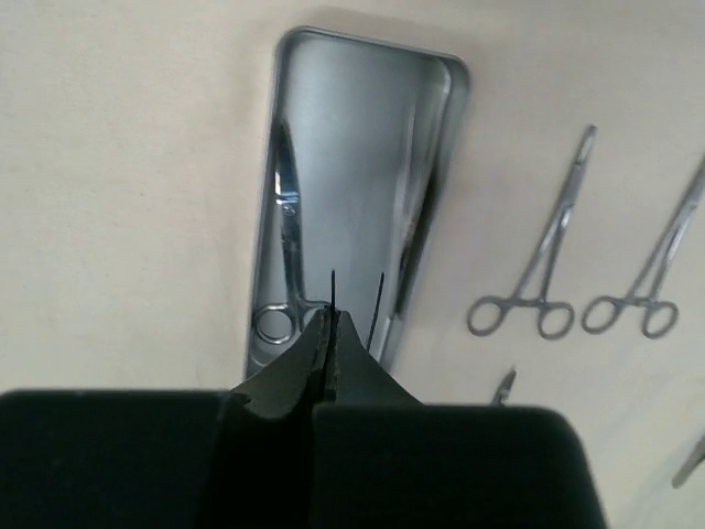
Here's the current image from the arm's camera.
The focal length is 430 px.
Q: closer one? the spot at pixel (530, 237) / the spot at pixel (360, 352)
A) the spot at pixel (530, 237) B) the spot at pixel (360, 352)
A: B
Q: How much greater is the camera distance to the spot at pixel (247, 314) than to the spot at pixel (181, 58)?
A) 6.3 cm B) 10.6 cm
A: A
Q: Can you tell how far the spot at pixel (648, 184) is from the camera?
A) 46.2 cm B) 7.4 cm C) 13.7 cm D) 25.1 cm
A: D
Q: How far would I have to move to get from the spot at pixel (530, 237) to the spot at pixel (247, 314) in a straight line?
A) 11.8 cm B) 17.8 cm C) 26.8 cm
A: B
